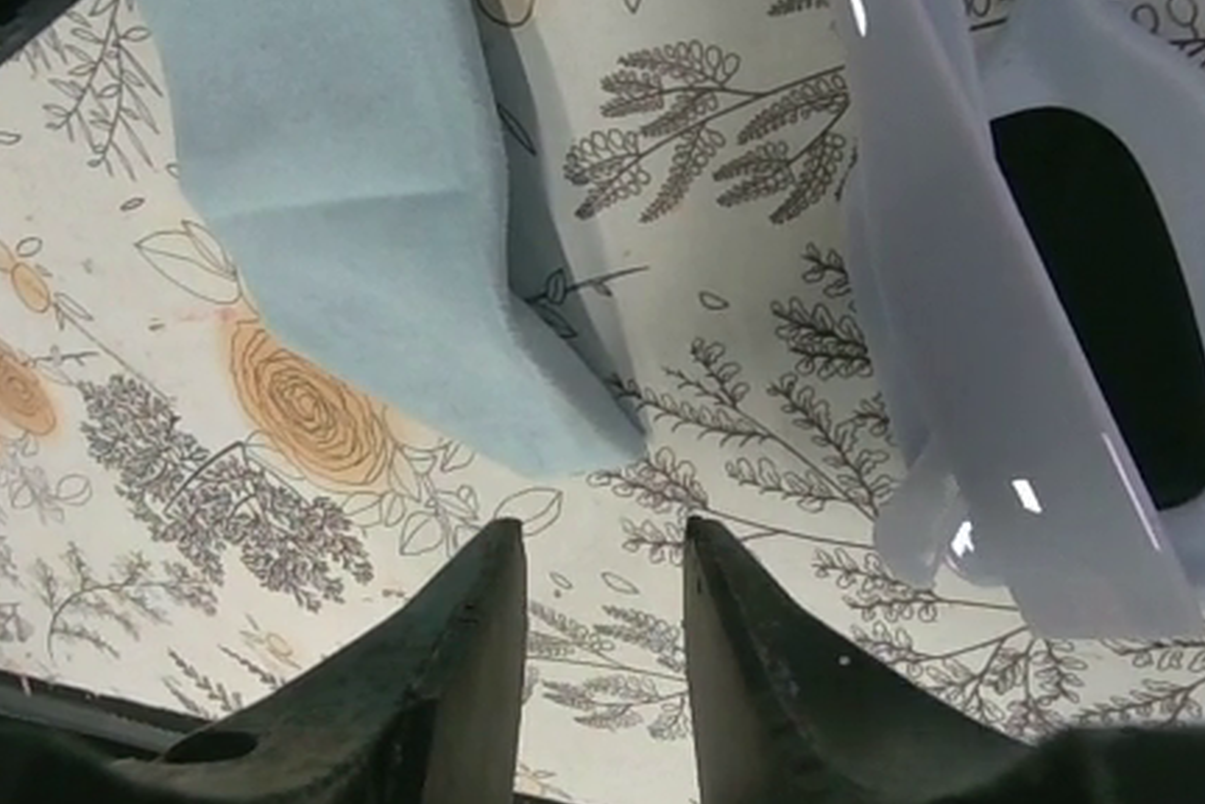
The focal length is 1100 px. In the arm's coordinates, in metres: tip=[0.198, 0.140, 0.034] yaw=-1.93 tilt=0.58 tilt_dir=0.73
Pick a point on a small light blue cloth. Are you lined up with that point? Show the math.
Small light blue cloth: at (341, 157)
Spot straight below the gripper: (686, 448)
Gap right in the image ≈ -0.053 m
Gap up in the image ≈ 0.040 m
Image right, in the arm's axes = (cos(yaw), sin(yaw)) = (cos(-1.93), sin(-1.93)) = (-0.352, -0.936)
Image up, in the arm's axes = (-sin(yaw), cos(yaw)) = (0.936, -0.352)
Move = gap right × image right + gap up × image up = -0.053 × (-0.352, -0.936) + 0.040 × (0.936, -0.352) = (0.056, 0.036) m
New position = tip + move = (0.198, 0.140) + (0.056, 0.036) = (0.254, 0.176) m
Distance to move = √(0.056² + 0.036²) = 0.067 m
Lined up (within 0.02 m)? 0.067 ≥ 0.02, so no
